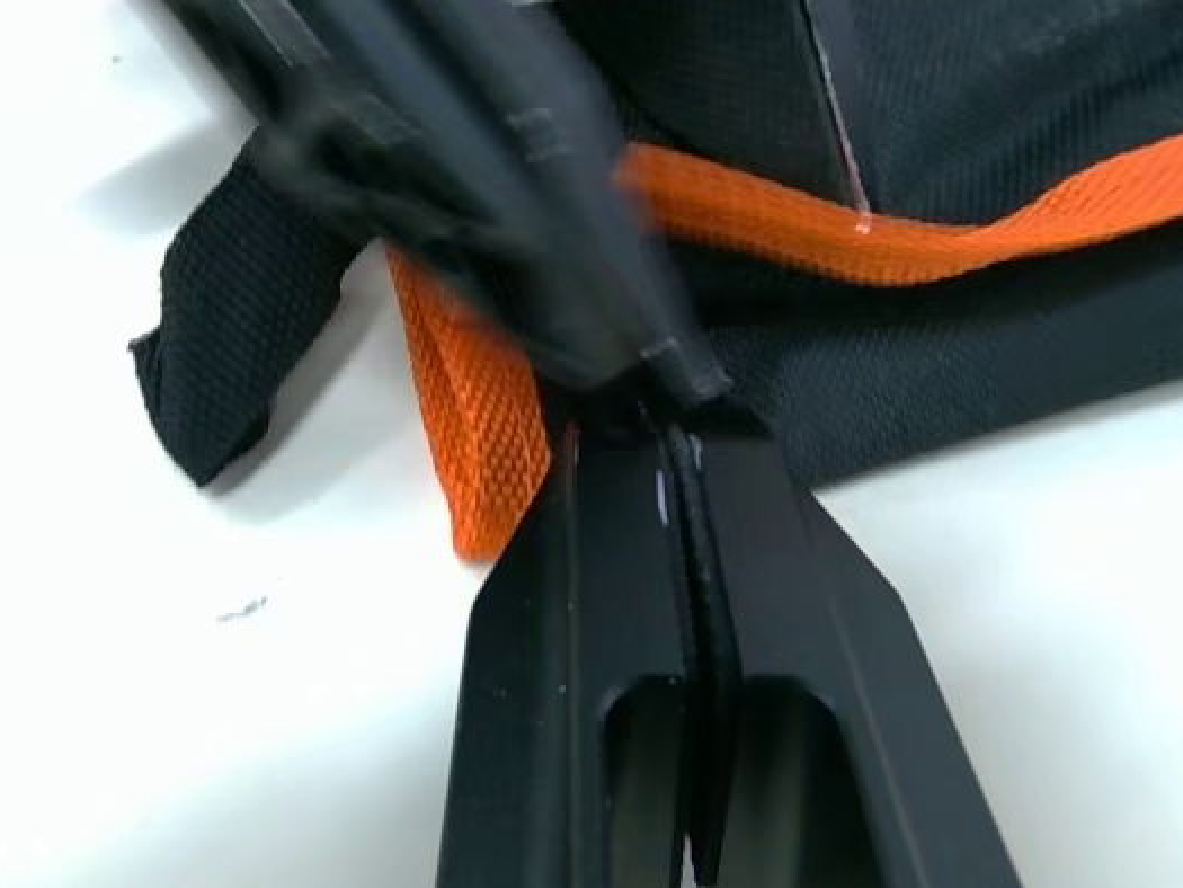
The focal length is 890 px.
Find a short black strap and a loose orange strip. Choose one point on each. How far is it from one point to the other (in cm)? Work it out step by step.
Short black strap: pixel (237, 327), depth ≈ 10.4 cm
Loose orange strip: pixel (465, 429), depth ≈ 10.0 cm
Gap in the image plane ≈ 3.0 cm
Depth gap = 10.4 − 10.0 = 0.4 cm
Distance = √(gap in the image plane² + depth gap²) = √(3.0² + 0.4²) = 3.0 cm
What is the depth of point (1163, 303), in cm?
10.3
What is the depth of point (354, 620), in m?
0.097
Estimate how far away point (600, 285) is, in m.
0.075
